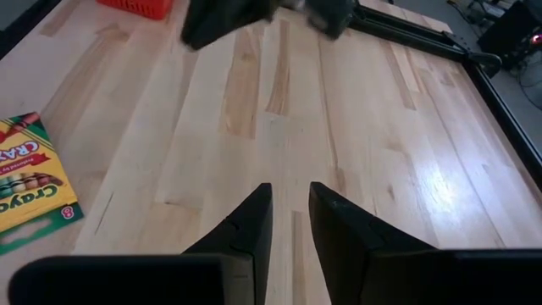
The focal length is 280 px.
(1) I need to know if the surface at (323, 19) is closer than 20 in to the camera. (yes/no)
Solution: yes
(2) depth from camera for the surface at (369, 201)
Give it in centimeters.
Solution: Roughly 31.2 cm.
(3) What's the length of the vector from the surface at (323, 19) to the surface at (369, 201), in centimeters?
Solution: Approximately 20.0 cm.
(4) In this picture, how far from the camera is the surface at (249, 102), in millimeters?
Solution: I'd estimate 349 mm.
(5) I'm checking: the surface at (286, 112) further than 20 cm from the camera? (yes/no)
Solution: yes
